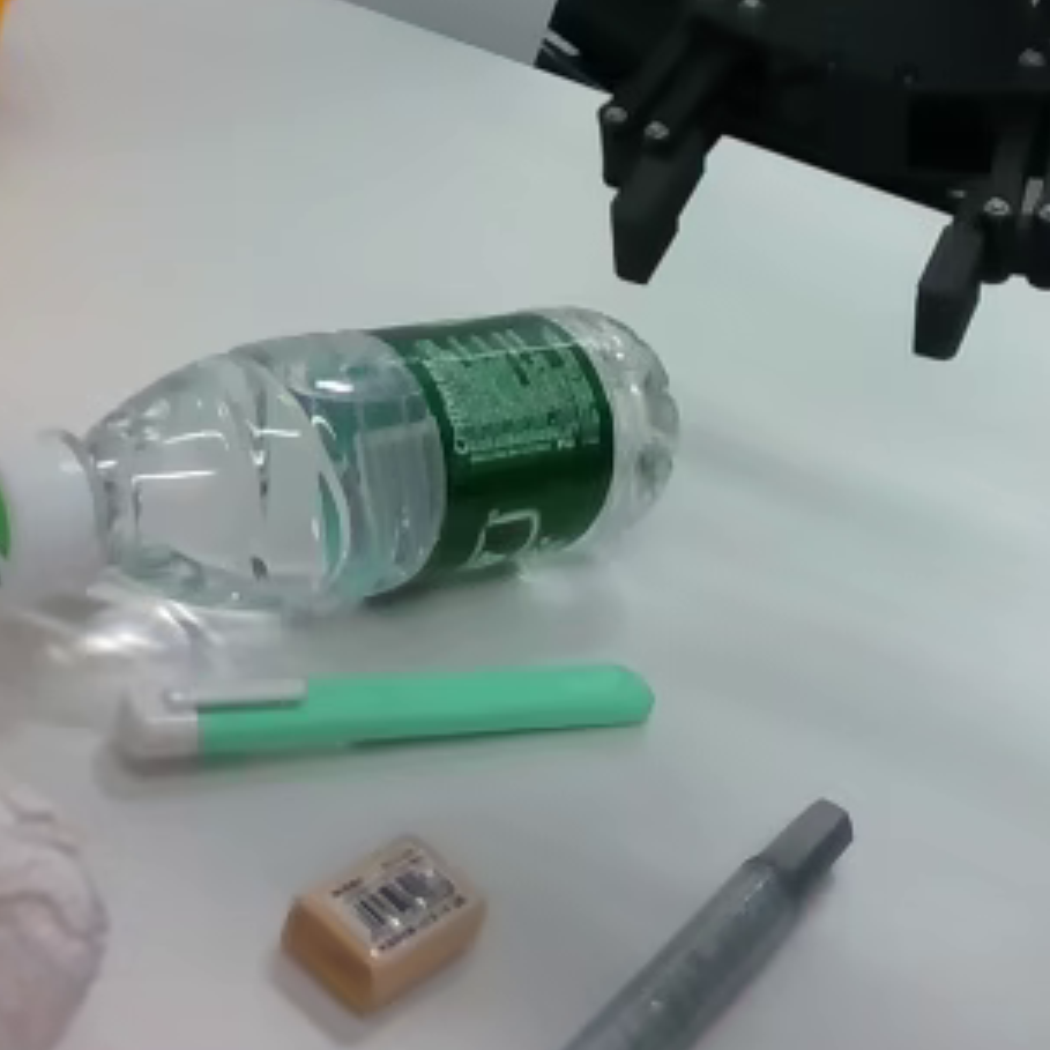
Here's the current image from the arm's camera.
How far are the bottle cap located at (x=19, y=511) and the small tan eraser located at (x=389, y=923) from each other? Tell me briefly. Answer: ~10.5 centimetres
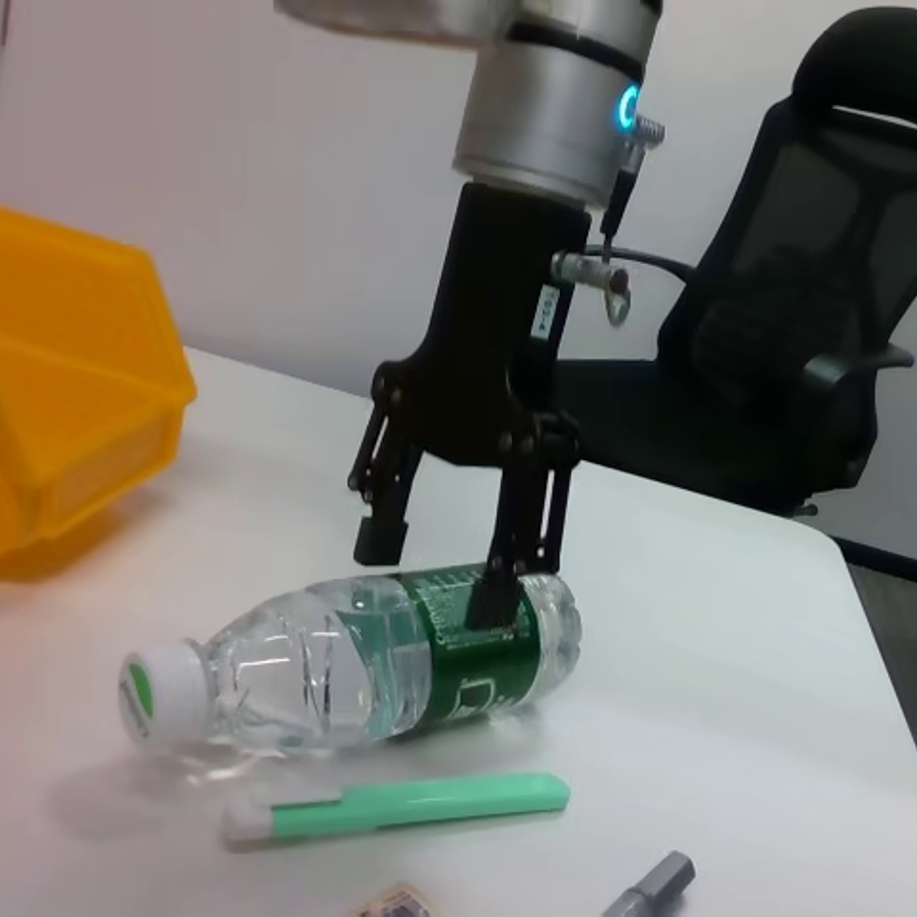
How far are the yellow bin located at (x=65, y=386) and the bottle cap located at (x=163, y=682) from each other? Tell me briefly. Answer: ~23.7 centimetres
